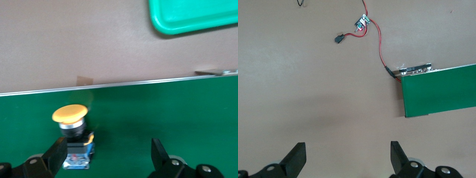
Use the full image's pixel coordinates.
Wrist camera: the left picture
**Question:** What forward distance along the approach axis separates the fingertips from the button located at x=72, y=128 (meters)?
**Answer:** 0.012 meters

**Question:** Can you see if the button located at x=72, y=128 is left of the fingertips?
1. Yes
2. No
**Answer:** 1

